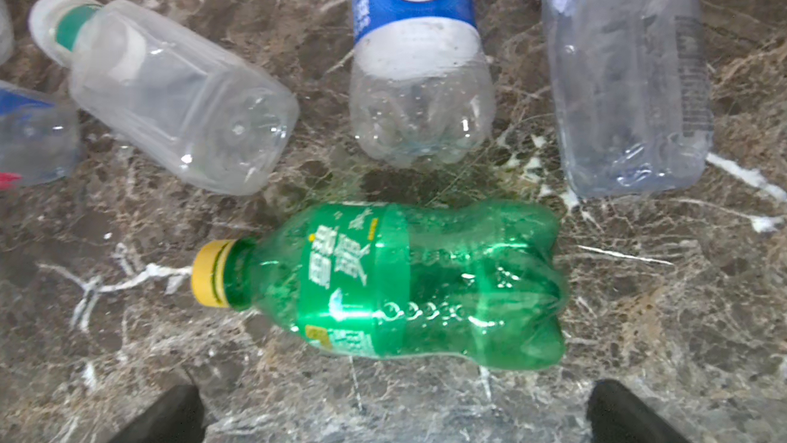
Operator: After turning the image 90 degrees counterclockwise, is the white-cap bottle at pixel (x=177, y=94) below or above the pepsi bottle at pixel (x=413, y=6)?
Robot: below
Operator: Which side of the pepsi bottle at pixel (x=413, y=6), left or right from the camera's view, can a gripper come in from sideways with no risk of bumping the white-cap bottle at pixel (x=177, y=94)?
Robot: right
Operator: If this picture were rotated 90 degrees clockwise, which of the pepsi bottle at pixel (x=413, y=6) or the green bottle at pixel (x=413, y=285) would be further left?
Robot: the green bottle
